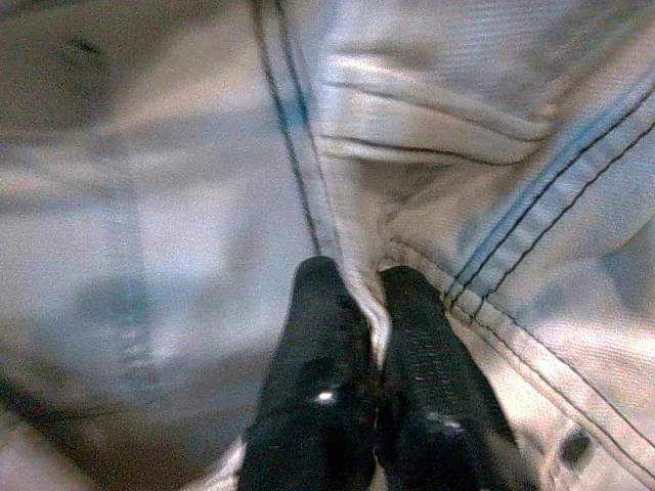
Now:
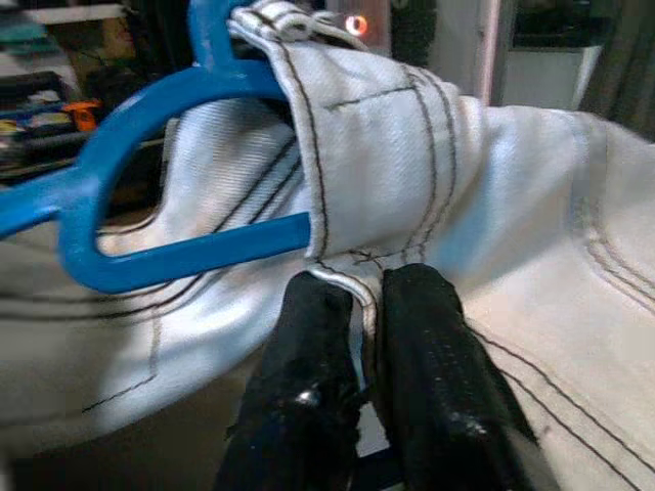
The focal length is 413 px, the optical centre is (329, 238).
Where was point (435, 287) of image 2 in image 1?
on the gripper
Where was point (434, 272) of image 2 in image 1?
on the gripper
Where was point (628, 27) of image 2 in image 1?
out of view
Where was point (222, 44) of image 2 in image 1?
out of view
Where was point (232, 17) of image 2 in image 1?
out of view
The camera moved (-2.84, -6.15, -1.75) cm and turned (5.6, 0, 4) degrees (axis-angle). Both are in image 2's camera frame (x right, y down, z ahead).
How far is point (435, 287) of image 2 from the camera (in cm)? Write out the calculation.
Same point in image 1: it moves with the camera, so can't triangulate
Estimated depth ≈ 7.9 cm
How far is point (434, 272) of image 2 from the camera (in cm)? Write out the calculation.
Same point in image 1: it moves with the camera, so can't triangulate
Estimated depth ≈ 8.3 cm
